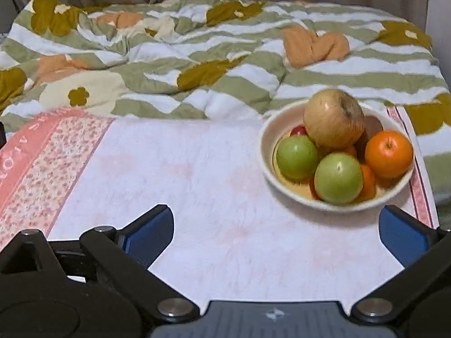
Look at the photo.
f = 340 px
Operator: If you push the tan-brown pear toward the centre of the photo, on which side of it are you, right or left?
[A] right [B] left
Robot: [A] right
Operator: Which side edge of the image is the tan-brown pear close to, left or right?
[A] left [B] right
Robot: [B] right
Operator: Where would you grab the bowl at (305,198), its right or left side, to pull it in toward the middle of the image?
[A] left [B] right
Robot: [A] left
